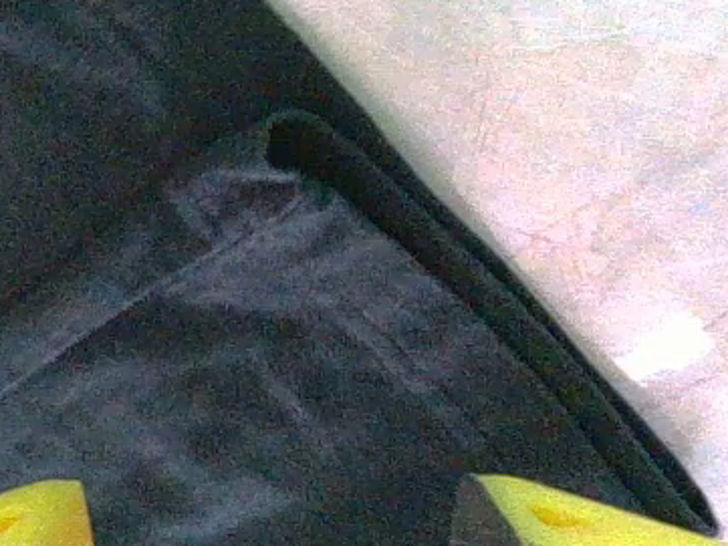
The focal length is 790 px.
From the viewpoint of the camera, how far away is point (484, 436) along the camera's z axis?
168 mm

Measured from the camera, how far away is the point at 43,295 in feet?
0.552

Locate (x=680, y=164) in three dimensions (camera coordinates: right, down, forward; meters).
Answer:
(0.055, -0.019, 0.145)

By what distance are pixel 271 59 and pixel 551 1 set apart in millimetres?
49

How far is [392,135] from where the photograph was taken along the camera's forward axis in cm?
14.9

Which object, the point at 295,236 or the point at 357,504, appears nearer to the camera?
the point at 295,236

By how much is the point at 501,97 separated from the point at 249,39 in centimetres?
4.7

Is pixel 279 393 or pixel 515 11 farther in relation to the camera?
pixel 279 393

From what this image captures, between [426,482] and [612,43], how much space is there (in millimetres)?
96

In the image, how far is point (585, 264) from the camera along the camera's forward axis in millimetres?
156

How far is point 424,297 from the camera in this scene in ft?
0.507

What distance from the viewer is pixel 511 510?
0.082 metres

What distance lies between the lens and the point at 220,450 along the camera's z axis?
0.600ft

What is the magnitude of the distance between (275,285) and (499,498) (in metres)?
0.084

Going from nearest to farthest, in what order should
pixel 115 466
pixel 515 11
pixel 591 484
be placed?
pixel 515 11 < pixel 591 484 < pixel 115 466

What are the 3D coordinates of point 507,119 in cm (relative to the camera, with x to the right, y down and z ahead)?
(2.5, -2.8, 14.5)

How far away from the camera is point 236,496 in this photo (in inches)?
7.47

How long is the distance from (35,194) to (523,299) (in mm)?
103

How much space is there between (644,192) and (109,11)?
0.342ft

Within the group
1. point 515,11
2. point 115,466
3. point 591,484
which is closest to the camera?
point 515,11

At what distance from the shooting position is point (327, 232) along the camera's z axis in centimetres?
15.1

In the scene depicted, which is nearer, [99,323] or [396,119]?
[396,119]

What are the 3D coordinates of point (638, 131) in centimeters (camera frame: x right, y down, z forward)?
(4.7, -2.5, 14.3)
